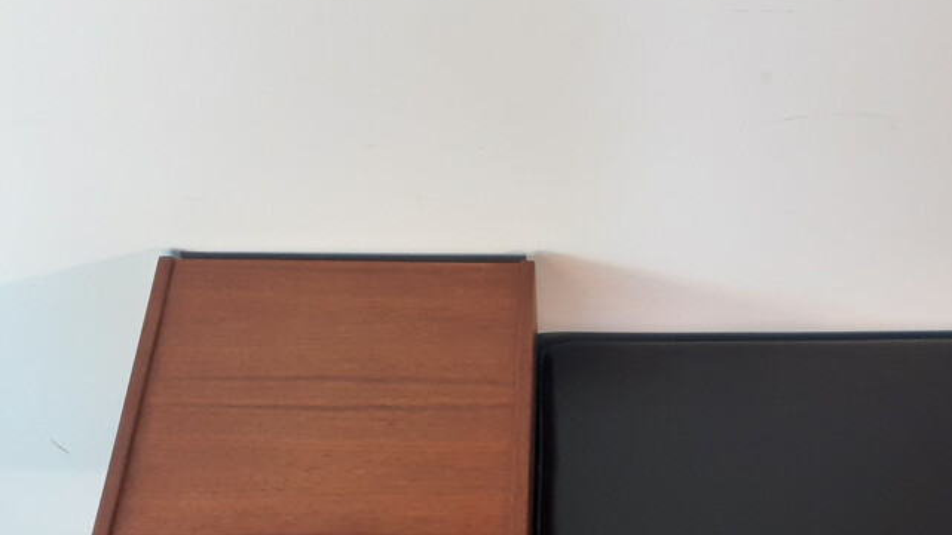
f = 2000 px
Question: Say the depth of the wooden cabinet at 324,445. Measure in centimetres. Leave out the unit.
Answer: 182.6

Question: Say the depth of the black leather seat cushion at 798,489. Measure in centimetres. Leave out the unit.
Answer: 191.6

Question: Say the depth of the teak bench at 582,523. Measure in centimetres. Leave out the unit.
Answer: 189.0

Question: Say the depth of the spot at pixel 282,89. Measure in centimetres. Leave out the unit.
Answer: 183.3

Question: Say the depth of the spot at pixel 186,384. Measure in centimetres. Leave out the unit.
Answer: 186.5

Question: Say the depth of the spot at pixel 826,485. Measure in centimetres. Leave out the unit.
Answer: 191.9

